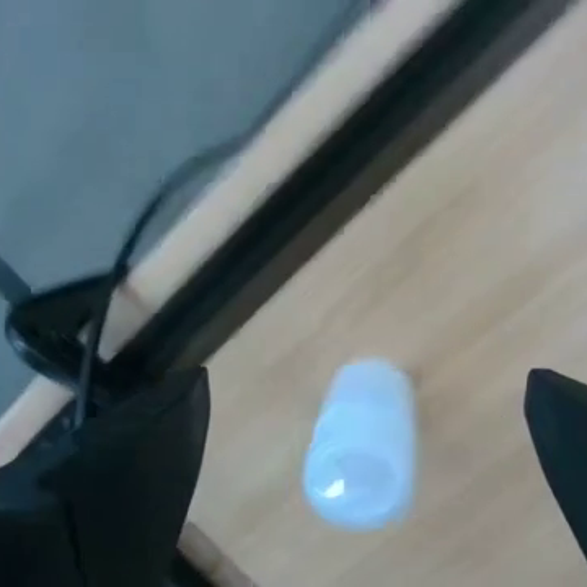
1. Let me know whether the white bottle exceeds 6 centimeters in width. Yes or no?
No
